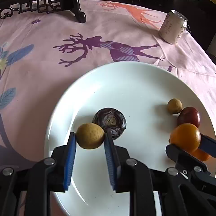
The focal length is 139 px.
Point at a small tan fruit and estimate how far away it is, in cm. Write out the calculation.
Pixel: (90, 139)
Endpoints: (76, 136), (104, 136)
Apparent size = 104 - 76 = 28 px
Actual size ≈ 2.4 cm
Depth = focal length · actual size / apparent size = 139 · 2.4 / 28 = 11.9 cm
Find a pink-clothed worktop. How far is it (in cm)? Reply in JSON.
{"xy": [17, 83], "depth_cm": 20.0}
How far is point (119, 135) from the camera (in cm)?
15.6
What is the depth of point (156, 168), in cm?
15.3
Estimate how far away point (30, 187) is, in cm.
5.4
